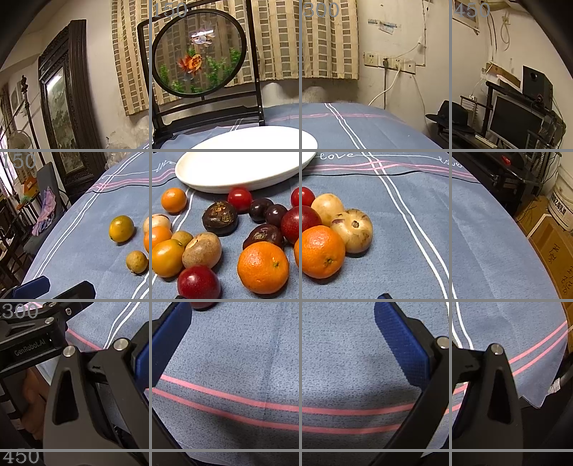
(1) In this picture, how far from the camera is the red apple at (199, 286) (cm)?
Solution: About 17 centimetres.
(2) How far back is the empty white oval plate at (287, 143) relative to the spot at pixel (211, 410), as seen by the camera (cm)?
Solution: About 32 centimetres.
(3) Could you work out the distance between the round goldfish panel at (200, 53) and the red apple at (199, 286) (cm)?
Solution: About 65 centimetres.
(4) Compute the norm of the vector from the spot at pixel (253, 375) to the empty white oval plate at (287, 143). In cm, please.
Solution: About 41 centimetres.
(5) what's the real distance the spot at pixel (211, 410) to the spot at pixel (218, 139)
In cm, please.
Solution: About 47 centimetres.
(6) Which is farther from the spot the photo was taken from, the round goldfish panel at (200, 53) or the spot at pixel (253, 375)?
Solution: The round goldfish panel at (200, 53).
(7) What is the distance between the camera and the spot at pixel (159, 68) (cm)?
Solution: About 44 centimetres.
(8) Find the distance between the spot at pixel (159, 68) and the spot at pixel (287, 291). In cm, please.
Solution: About 71 centimetres.
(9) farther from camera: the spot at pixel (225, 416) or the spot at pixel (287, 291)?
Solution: The spot at pixel (287, 291).
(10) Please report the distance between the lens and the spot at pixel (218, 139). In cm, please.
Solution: About 44 centimetres.
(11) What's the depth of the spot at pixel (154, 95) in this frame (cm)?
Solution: About 50 centimetres.
